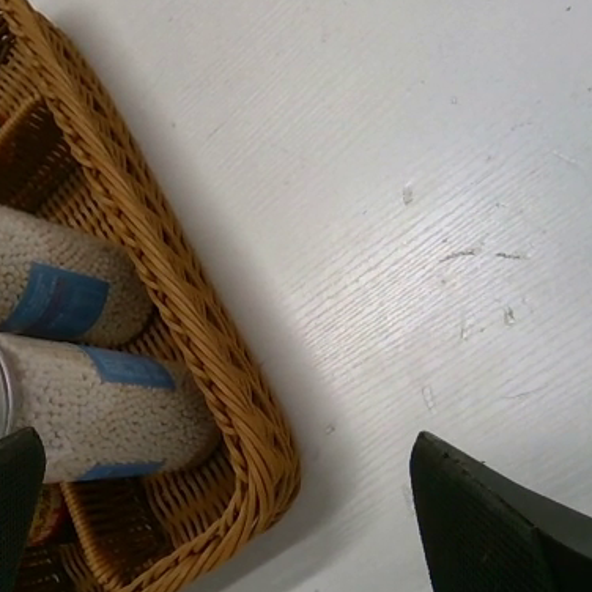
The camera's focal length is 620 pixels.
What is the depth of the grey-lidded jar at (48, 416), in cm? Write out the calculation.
Actual size ~ 5.3 cm
Endpoints: (48, 481), (50, 342)
Size in the image = sqrt((50 - 48)**2 + (481 - 342)**2) = 139 px
Depth = focal length * actual size / size in the image = 620 * 5.3 / 139 = 23.6 cm
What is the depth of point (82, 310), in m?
0.31
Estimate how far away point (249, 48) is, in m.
0.35
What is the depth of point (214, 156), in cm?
35.3
